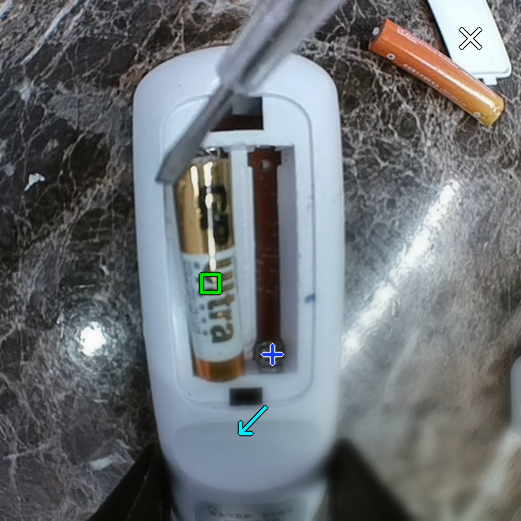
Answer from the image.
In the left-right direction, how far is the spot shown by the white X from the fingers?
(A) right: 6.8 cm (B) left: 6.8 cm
A
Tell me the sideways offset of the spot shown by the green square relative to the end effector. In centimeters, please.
left: 0.8 cm
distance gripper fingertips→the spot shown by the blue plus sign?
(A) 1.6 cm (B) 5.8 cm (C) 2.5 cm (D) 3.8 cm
D
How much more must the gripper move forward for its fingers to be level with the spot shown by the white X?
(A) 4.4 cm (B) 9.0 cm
A
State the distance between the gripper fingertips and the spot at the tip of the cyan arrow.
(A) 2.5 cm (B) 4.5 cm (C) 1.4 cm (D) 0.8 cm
A
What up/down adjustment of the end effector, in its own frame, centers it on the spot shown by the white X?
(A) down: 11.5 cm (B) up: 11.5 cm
B
